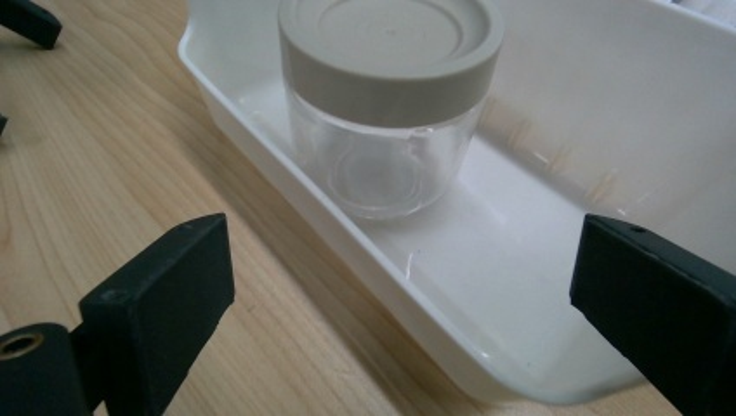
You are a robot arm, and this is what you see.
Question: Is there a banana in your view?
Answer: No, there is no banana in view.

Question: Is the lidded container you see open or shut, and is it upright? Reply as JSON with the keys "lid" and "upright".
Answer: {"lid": "shut", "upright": true}

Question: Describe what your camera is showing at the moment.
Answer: A clear container with a grey lid sits in a white plastic bin on a wood-grain surface, with two dark gripper fingers in the foreground.

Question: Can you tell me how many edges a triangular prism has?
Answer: Nine edges

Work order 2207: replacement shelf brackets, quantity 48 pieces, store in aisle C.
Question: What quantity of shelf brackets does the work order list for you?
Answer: 48 pieces

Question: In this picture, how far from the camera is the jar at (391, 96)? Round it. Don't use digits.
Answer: eleven centimetres

